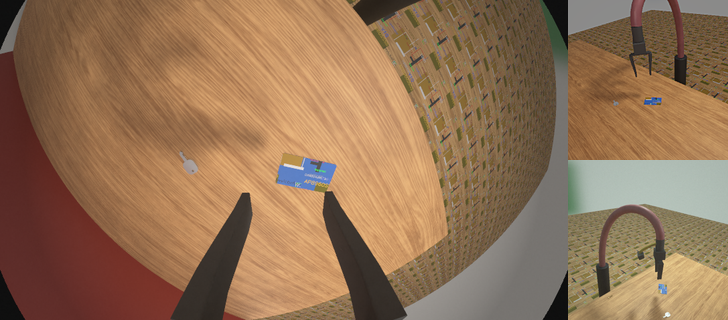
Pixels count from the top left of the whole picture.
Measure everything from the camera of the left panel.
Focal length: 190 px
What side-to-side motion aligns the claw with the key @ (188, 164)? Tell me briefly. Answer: 15.8 cm left, approximately.
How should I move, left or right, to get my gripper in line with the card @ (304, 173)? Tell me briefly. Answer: Right, that's it.
